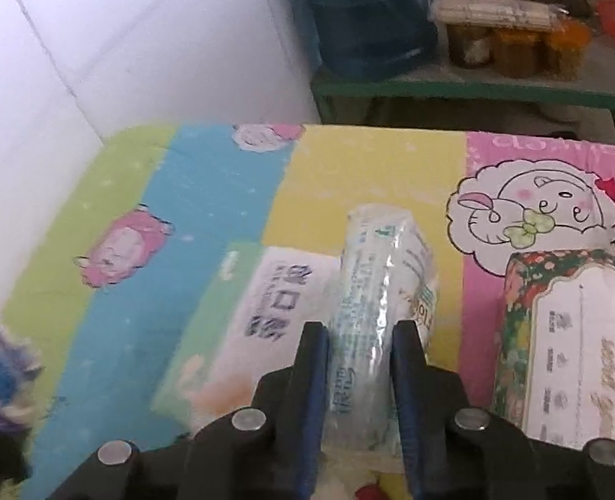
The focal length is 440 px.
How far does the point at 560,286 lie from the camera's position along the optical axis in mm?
157

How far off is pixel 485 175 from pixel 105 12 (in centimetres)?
43.0

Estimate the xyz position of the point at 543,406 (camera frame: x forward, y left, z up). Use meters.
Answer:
(0.135, -0.082, -0.058)

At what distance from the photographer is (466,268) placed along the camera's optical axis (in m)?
0.238

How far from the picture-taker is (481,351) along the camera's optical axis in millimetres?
209

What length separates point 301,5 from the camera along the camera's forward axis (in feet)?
2.702

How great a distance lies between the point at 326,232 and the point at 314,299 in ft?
0.362

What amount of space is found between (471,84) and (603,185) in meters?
0.630

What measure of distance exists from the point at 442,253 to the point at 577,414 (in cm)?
13.6

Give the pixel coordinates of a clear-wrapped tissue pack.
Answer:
(386, 283)

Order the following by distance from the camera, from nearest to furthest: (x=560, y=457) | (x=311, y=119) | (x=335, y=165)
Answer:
(x=560, y=457), (x=335, y=165), (x=311, y=119)

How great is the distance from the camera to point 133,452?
0.073 m

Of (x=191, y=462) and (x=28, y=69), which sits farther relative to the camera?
(x=28, y=69)

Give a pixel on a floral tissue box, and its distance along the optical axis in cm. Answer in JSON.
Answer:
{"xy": [598, 356], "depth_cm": 13.4}

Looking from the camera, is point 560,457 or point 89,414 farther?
point 89,414

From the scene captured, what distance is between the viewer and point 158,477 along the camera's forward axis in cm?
7.1

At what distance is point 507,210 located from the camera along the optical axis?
251 mm

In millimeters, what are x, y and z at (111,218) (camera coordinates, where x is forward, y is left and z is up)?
(353, 169, 24)

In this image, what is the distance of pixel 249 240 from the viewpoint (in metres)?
0.295
